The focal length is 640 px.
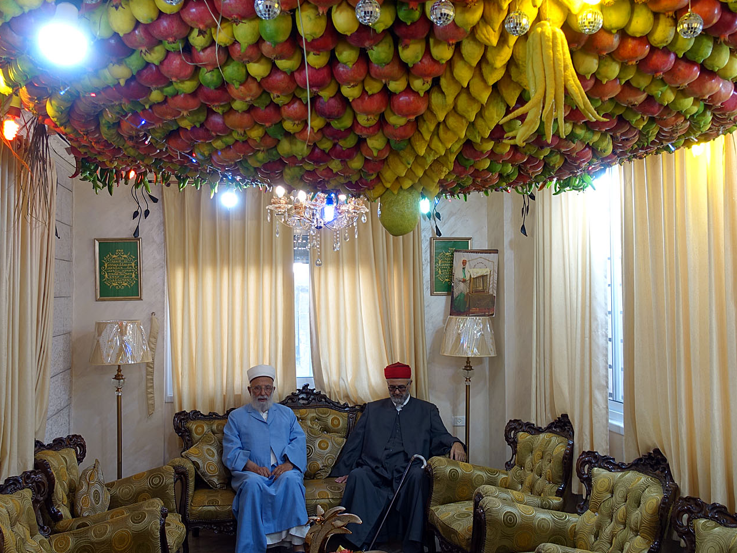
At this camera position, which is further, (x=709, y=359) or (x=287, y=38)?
(x=709, y=359)

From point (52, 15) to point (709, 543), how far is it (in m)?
3.14

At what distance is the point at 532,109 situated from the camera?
1212 mm

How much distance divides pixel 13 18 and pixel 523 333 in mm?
4627

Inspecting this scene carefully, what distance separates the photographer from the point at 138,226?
5249mm

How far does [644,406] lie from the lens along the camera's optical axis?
3680mm

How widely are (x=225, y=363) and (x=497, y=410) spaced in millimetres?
2328

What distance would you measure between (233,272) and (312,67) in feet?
14.0

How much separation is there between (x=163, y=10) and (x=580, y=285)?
3831mm

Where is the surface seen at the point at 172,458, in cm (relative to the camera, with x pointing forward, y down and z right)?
(519, 148, -160)

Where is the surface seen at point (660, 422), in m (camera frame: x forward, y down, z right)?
(3.56, 0.79, 1.58)

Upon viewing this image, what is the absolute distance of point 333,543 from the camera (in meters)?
4.34

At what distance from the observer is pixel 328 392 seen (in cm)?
550

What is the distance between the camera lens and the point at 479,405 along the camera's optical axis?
5.72 m

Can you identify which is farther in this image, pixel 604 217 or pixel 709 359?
pixel 604 217

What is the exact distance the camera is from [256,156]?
5.58 ft

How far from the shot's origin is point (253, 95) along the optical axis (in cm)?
130

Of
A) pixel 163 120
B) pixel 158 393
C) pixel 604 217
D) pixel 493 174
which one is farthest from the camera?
pixel 158 393

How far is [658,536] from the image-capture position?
3.18 meters

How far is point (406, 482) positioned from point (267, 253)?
2164 mm

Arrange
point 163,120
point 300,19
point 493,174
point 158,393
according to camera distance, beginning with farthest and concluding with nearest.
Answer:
point 158,393, point 493,174, point 163,120, point 300,19

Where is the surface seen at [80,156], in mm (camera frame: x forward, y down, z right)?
(2019, -385, -922)
